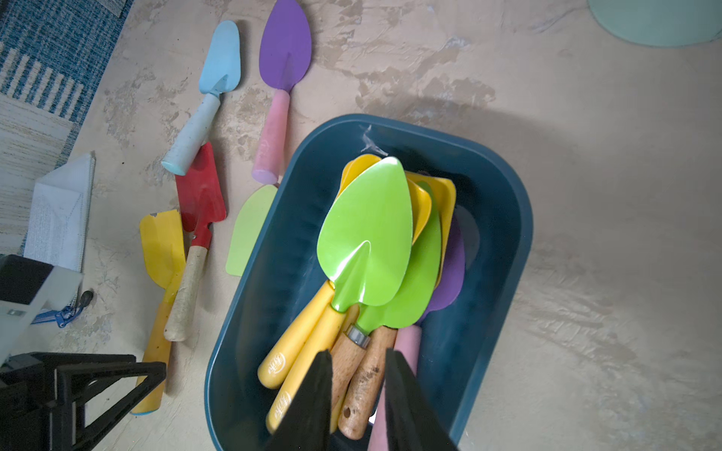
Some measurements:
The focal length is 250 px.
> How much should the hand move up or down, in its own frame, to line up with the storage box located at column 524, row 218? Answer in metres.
0.029m up
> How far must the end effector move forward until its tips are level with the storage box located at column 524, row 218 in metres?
0.062m
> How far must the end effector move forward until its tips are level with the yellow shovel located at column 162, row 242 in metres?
0.196m
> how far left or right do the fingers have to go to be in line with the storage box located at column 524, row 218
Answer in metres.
0.090m right
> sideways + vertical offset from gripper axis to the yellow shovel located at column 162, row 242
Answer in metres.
0.233m left, 0.067m down
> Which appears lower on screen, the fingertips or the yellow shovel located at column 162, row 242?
the fingertips
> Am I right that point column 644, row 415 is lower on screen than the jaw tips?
yes
